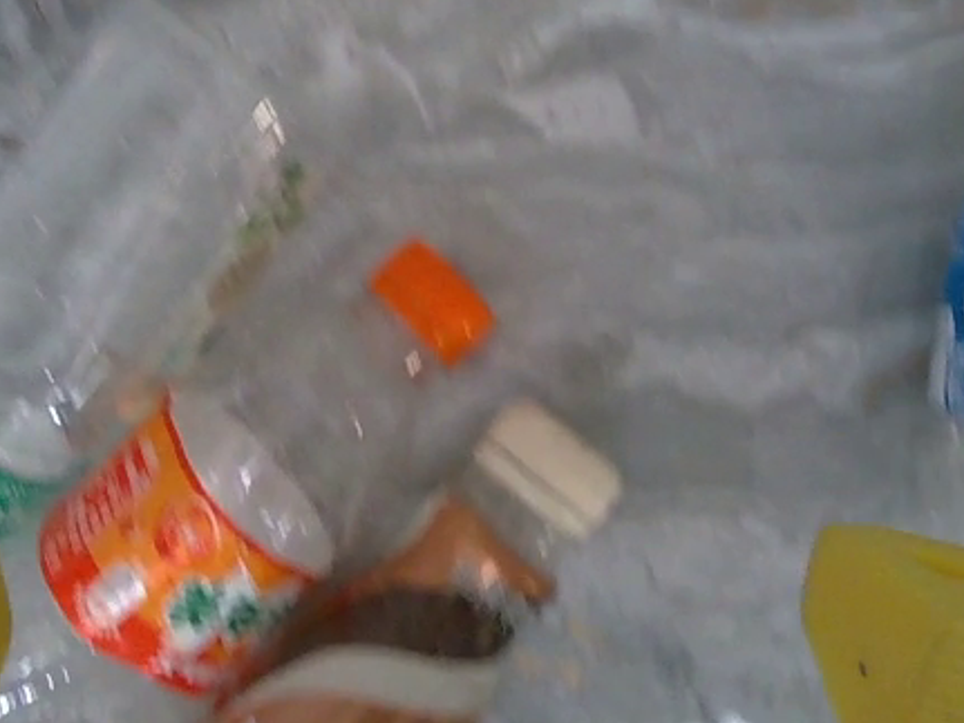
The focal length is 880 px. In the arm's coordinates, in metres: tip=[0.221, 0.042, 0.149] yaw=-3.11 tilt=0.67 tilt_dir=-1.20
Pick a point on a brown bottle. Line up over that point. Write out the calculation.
Brown bottle: at (376, 686)
Going straight down, the gripper lands at: (533, 480)
Error right in the image ≈ -0.030 m
Error up in the image ≈ -0.038 m
Image right, in the arm's axes = (cos(yaw), sin(yaw)) = (cos(-3.11), sin(-3.11)) = (-1.000, -0.032)
Image up, in the arm's axes = (-sin(yaw), cos(yaw)) = (0.032, -1.000)
Move = error right * image right + error up * image up = -0.030 * (-1.000, -0.032) + (-0.038) * (0.032, -1.000) = (0.029, 0.039) m
New position = tip + move = (0.221, 0.042) + (0.029, 0.039) = (0.250, 0.081) m
Length of the move = sqrt(0.029^2 + 0.039^2) = 0.049 m
Lined up before the move (within 0.02 m)? 0.049 >= 0.02, so no
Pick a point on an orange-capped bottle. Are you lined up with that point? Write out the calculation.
Orange-capped bottle: at (251, 473)
Going straight down, the gripper lands at: (533, 480)
Error right in the image ≈ -0.058 m
Error up in the image ≈ 0.004 m
Image right, in the arm's axes = (cos(yaw), sin(yaw)) = (cos(-3.11), sin(-3.11)) = (-1.000, -0.032)
Image up, in the arm's axes = (-sin(yaw), cos(yaw)) = (0.032, -1.000)
Move = error right * image right + error up * image up = -0.058 * (-1.000, -0.032) + 0.004 * (0.032, -1.000) = (0.058, -0.002) m
New position = tip + move = (0.221, 0.042) + (0.058, -0.002) = (0.279, 0.040) m
Length of the move = sqrt(0.058^2 + (-0.002)^2) = 0.058 m
Lined up (within 0.02 m)? 0.058 >= 0.02, so no
